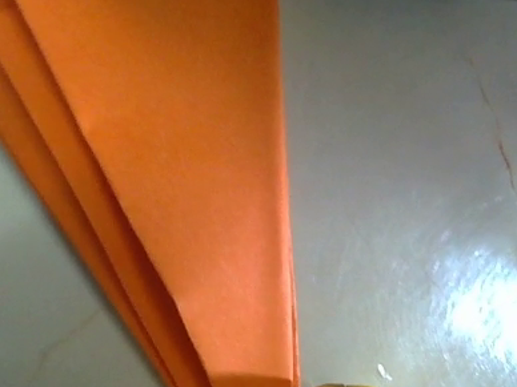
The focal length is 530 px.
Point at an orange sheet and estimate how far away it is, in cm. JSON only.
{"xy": [120, 71], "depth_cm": 6.1}
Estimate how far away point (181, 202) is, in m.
0.07
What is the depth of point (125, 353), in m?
0.07
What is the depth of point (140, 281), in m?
0.07
